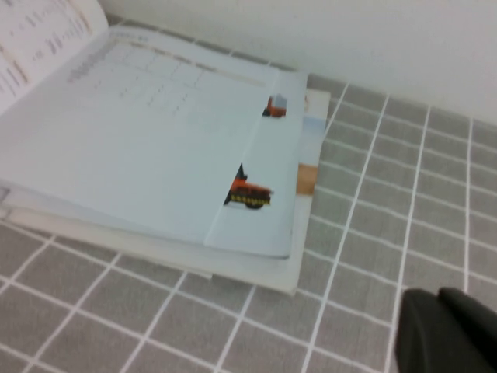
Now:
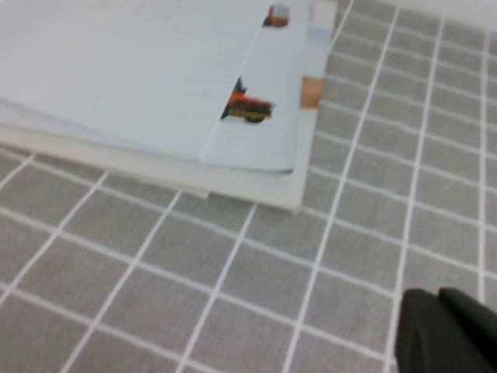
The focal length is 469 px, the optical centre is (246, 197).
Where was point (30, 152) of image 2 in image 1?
[51, 234]
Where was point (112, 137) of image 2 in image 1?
[127, 220]
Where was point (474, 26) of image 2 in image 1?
[459, 116]
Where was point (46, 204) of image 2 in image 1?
[65, 283]
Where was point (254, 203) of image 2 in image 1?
[253, 285]
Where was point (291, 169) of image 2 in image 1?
[287, 255]
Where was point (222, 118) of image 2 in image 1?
[225, 204]
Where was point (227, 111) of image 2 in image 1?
[229, 197]
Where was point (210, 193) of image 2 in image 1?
[213, 274]
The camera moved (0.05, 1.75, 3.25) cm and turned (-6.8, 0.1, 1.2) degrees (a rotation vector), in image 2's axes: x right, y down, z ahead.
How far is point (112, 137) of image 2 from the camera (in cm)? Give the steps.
Same point in image 1: (127, 220)
Lens distortion: small
Without the rotation = (127, 220) rotated by (6.8, -0.1, -1.2) degrees = (126, 167)
Parallax in y = 167 - 137 = 30 px
Pixels from centre = 167 - 197 = -30 px
Depth = (focal length × move down - pixels from centre × move ahead) / parallax = (469 × 1.75 - (-30) × 3.25) / 30 = (820.75 - (-97.5)) / 30 = 918.25 / 30 = 30.6 cm
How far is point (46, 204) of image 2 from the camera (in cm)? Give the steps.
Same point in image 1: (65, 283)
Lens distortion: small
Without the rotation = (65, 283) rotated by (6.8, -0.1, -1.2) degrees = (68, 230)
Parallax in y = 230 - 204 = 26 px
Pixels from centre = 230 - 197 = 33 px
Depth = (focal length × move down - pixels from centre × move ahead) / parallax = (469 × 1.75 - 33 × 3.25) / 26 = (820.75 - 107.25) / 26 = 713.5 / 26 = 27.4 cm
